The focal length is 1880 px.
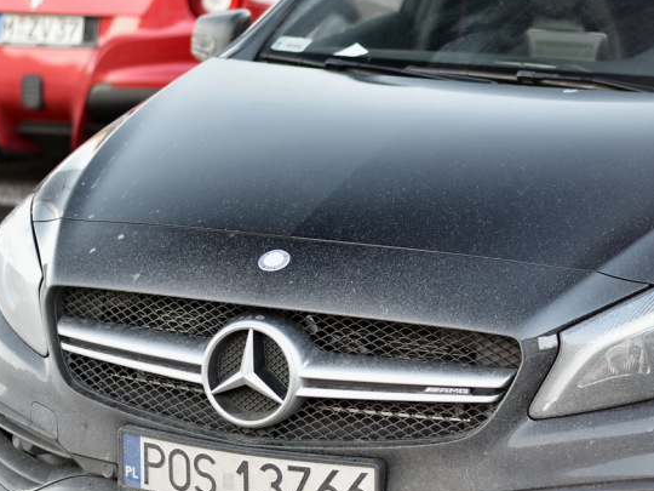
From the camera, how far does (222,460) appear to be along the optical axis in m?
3.49

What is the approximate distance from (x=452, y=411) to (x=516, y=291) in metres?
0.25

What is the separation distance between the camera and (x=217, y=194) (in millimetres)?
3909

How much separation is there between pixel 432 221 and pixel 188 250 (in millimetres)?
484

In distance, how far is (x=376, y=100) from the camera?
4387mm

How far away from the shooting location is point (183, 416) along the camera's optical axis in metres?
3.57

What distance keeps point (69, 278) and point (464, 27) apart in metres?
1.56

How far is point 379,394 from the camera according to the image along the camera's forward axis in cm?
342

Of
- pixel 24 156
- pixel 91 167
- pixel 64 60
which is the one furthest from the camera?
pixel 24 156

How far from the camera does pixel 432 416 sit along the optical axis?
135 inches

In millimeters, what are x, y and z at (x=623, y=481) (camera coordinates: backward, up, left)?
(-3381, -428, -536)

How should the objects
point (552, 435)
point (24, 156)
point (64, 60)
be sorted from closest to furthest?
point (552, 435)
point (64, 60)
point (24, 156)

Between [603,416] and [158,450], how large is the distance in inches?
33.0

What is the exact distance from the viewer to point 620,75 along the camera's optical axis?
15.0 feet

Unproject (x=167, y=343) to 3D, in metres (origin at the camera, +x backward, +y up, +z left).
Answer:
(-3.59, -0.19, 0.30)

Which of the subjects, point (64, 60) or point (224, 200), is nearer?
point (224, 200)

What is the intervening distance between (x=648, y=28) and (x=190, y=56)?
127 inches

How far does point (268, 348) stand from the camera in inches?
138

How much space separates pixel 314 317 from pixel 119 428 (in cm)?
44

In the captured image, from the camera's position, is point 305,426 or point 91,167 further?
point 91,167

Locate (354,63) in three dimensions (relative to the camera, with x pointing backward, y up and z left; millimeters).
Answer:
(-4777, 461, -69)

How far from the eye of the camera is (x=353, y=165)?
3981 mm
